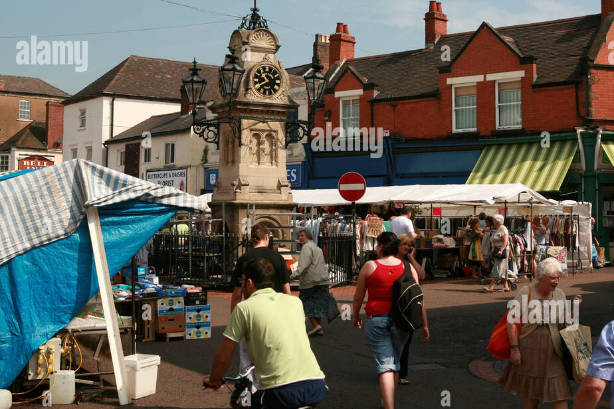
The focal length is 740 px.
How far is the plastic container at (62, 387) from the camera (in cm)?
784.8
